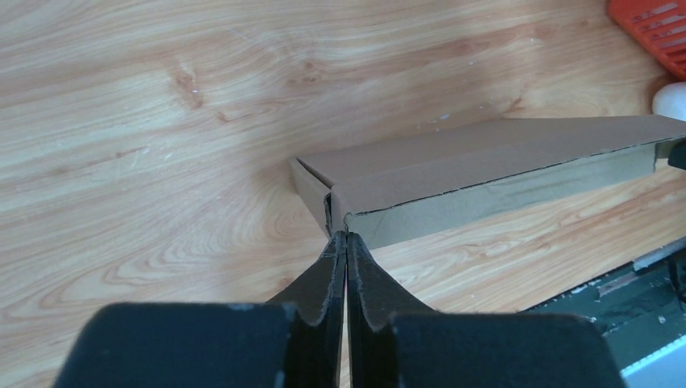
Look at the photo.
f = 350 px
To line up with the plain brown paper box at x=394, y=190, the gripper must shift right.
